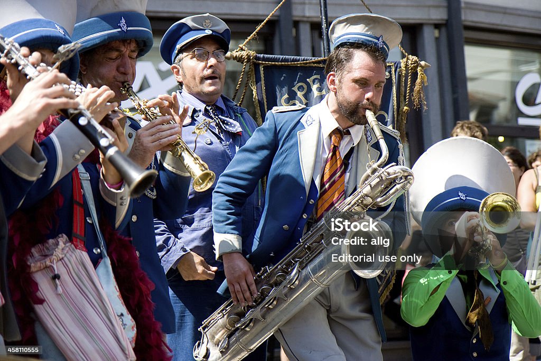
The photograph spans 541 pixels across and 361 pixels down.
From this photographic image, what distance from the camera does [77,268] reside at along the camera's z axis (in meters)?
5.20

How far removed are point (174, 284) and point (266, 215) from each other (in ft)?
2.60

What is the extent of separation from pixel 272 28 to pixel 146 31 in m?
7.28

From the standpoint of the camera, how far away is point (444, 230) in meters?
8.37

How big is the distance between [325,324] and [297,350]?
0.77 feet

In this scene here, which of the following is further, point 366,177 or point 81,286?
point 366,177

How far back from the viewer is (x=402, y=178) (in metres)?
7.52

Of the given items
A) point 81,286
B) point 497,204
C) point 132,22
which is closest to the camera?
point 81,286

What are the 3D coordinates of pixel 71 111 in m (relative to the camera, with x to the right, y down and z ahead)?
(-0.64, -0.22, 5.07)

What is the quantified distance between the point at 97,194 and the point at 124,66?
1.15 m

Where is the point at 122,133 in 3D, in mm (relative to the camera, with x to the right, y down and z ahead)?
(-544, -173, 5773)

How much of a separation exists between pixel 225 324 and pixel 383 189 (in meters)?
1.04

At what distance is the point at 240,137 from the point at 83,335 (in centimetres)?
405

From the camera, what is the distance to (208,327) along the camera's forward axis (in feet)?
25.9

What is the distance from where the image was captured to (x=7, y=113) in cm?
478

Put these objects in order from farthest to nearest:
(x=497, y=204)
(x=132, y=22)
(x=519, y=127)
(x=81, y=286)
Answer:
(x=519, y=127) → (x=497, y=204) → (x=132, y=22) → (x=81, y=286)

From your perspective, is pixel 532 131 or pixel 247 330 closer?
pixel 247 330

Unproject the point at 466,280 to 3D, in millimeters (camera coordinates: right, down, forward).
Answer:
(1033, 525, 8250)

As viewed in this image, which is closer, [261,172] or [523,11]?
[261,172]

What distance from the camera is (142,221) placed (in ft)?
20.9

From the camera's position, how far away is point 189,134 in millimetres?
8586

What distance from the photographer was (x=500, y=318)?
820 centimetres

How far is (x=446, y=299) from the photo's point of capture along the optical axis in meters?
8.12
